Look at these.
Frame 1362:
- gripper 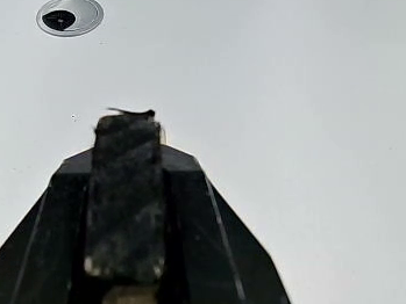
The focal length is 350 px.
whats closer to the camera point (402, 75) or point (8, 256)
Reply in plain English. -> Comparing point (402, 75) with point (8, 256), the nearer to the camera is point (8, 256).
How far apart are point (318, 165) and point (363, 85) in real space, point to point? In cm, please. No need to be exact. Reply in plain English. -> Straight-line distance, point (318, 165) to point (363, 85): 8 cm.
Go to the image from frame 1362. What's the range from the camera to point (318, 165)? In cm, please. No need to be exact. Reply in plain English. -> Point (318, 165) has a depth from the camera of 22 cm.
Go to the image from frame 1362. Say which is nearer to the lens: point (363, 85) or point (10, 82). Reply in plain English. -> Between point (363, 85) and point (10, 82), the one more in the foreground is point (10, 82).
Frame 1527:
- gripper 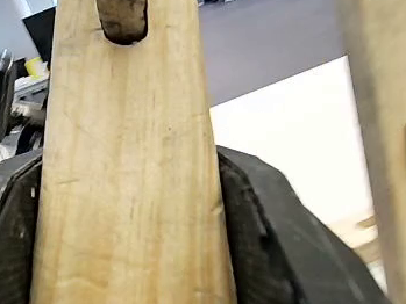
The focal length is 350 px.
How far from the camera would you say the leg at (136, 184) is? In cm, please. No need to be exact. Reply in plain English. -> Seen from the camera, the leg at (136, 184) lies at a depth of 8 cm.
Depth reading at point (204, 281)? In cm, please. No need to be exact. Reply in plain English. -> In this image, the depth of point (204, 281) is roughly 7 cm.
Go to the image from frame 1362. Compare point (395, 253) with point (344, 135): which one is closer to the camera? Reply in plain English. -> Comparing point (395, 253) with point (344, 135), the nearer to the camera is point (395, 253).
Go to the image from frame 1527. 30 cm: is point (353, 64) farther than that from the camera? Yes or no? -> No.
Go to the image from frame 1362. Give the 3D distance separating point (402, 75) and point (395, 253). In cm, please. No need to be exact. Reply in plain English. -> The distance from point (402, 75) to point (395, 253) is 13 cm.
